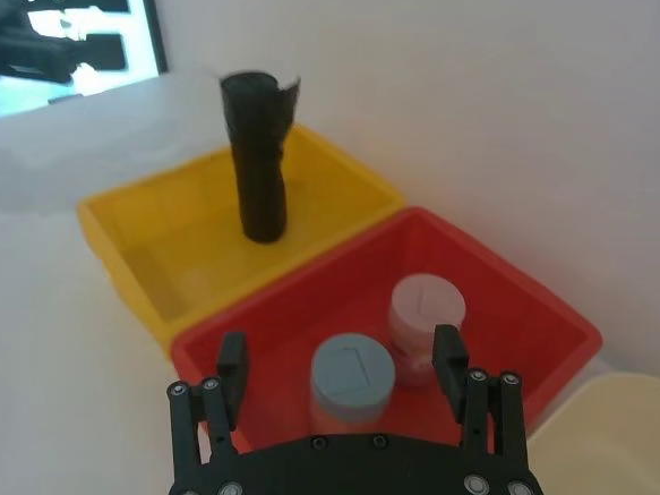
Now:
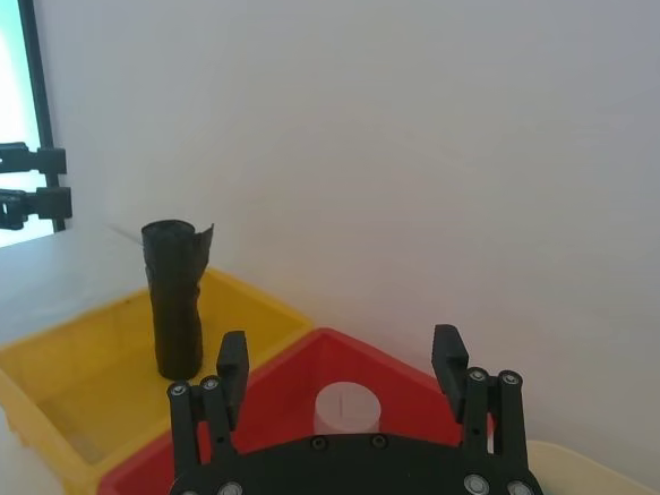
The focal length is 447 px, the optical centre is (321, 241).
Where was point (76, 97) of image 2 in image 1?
out of view
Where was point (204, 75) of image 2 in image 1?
out of view
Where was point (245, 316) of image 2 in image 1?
[334, 182]
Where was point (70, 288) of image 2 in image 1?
[166, 137]
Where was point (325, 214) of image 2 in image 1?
[436, 71]
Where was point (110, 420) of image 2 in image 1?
[195, 274]
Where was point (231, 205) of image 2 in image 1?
[329, 54]
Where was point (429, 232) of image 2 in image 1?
[568, 105]
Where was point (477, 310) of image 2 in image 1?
[610, 211]
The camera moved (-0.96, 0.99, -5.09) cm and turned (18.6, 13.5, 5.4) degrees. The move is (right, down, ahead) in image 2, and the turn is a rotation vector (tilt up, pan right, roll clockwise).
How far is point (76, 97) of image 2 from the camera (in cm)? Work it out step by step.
Same point in image 1: out of view, so can't triangulate
Depth by eye ≈ 73.2 cm
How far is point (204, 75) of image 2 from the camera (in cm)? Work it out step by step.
Same point in image 1: out of view, so can't triangulate
Depth by eye ≈ 55.2 cm
